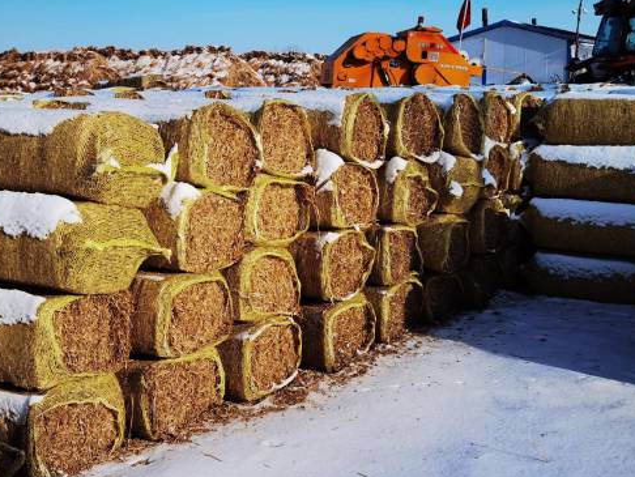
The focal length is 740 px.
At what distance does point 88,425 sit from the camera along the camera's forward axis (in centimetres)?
436

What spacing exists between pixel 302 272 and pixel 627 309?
3.94 m

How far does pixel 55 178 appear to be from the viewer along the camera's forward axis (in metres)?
4.24

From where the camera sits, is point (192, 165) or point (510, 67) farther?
point (510, 67)

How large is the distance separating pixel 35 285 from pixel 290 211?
2233 millimetres

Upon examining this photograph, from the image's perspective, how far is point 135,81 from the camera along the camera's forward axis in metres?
13.9

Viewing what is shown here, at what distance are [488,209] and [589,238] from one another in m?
1.16

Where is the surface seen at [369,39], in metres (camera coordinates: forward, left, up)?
(13.57, -0.94, 3.67)

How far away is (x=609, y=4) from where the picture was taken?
42.3 ft

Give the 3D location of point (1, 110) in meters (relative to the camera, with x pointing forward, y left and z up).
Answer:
(4.56, 2.01, 0.82)

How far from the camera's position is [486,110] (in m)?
8.06

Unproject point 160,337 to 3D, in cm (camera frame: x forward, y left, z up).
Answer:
(465, 101, -63)

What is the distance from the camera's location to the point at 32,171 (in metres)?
4.32

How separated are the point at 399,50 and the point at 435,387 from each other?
29.7 ft

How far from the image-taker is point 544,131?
341 inches

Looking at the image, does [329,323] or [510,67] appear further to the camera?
[510,67]

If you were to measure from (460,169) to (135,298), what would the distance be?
164 inches

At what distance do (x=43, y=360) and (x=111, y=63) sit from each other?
57.0 ft

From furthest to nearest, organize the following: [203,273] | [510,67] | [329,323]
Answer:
[510,67]
[329,323]
[203,273]

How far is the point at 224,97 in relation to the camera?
7.53 meters

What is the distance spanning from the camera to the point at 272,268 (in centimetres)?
569

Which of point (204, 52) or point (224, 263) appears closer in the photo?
point (224, 263)

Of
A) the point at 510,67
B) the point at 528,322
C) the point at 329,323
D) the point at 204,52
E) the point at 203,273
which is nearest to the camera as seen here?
the point at 203,273
